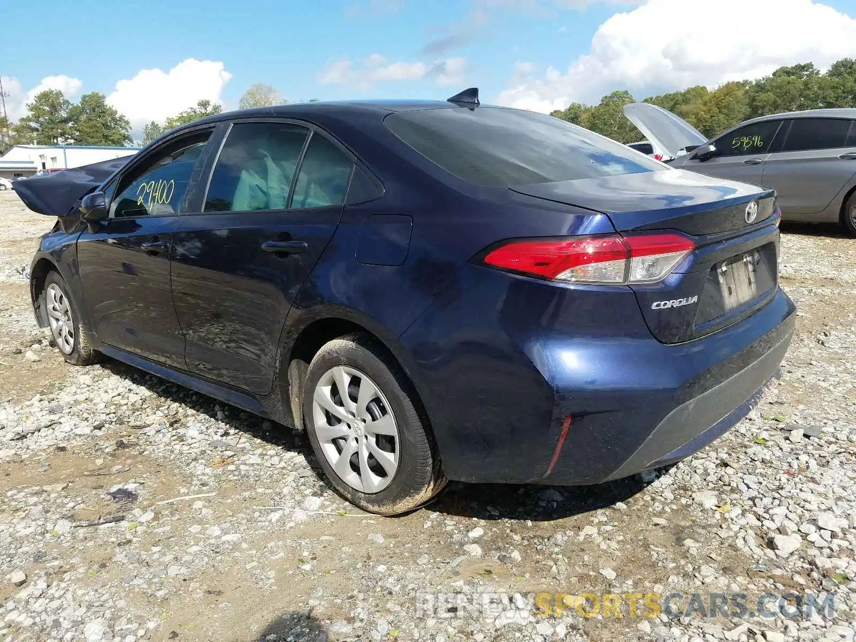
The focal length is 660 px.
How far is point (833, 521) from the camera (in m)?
2.570
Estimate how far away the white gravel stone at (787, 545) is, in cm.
245.5
